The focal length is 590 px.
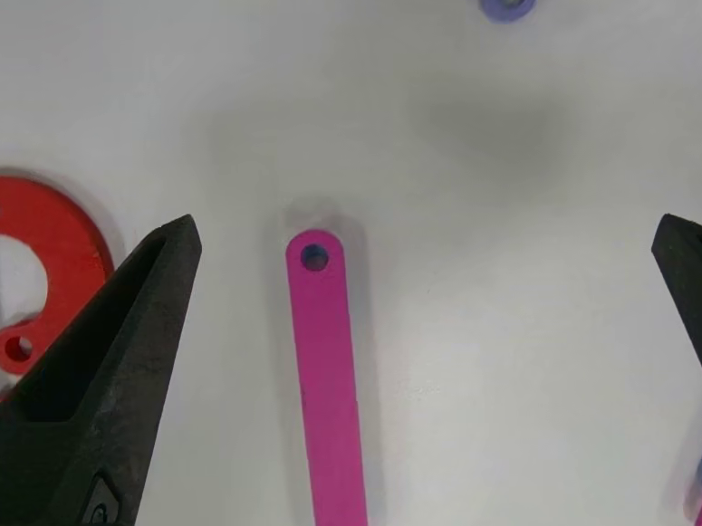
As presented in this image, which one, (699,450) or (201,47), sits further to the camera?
(699,450)

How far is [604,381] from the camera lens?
0.217m

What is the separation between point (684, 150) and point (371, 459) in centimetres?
16.2

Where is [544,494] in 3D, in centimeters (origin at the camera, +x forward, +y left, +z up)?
(22.8, -7.7, -9.2)

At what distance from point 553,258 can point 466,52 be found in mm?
79

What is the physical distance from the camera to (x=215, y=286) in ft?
0.701

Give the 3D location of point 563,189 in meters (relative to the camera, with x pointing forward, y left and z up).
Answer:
(0.203, -0.076, 0.026)

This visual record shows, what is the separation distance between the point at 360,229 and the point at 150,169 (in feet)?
0.246

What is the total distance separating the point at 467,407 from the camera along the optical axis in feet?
0.725

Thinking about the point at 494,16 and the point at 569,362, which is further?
the point at 569,362

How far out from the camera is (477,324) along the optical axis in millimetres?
214

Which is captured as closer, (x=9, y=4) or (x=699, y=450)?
(x=9, y=4)

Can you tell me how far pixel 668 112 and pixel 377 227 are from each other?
4.33 inches

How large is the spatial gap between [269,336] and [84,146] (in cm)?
9.1

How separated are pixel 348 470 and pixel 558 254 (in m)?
0.111

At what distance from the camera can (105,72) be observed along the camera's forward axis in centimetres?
20.0

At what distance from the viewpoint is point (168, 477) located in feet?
0.755

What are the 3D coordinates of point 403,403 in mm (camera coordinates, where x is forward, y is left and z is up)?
(221, -20, -53)

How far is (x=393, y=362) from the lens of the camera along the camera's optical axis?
218mm

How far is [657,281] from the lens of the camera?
0.209 metres

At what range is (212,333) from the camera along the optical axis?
0.713 ft
